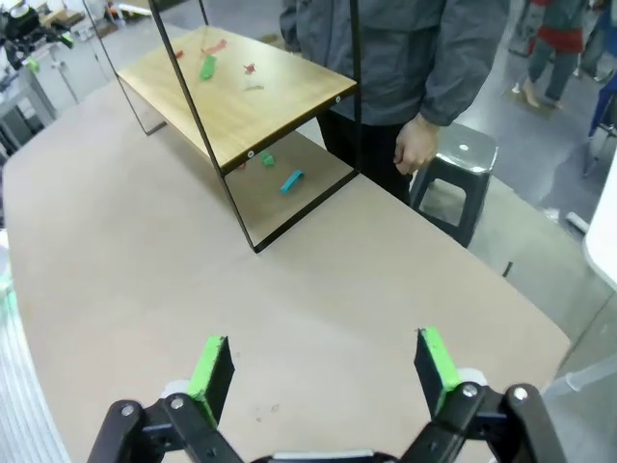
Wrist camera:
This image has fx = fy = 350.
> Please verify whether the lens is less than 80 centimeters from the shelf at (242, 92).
yep
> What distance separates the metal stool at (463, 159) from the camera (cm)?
approx. 111.5 centimeters
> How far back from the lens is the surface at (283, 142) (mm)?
approx. 592 millimeters
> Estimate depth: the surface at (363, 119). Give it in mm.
approx. 652 millimeters
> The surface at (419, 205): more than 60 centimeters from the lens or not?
yep
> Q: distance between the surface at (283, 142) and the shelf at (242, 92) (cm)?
approx. 18.6 centimeters
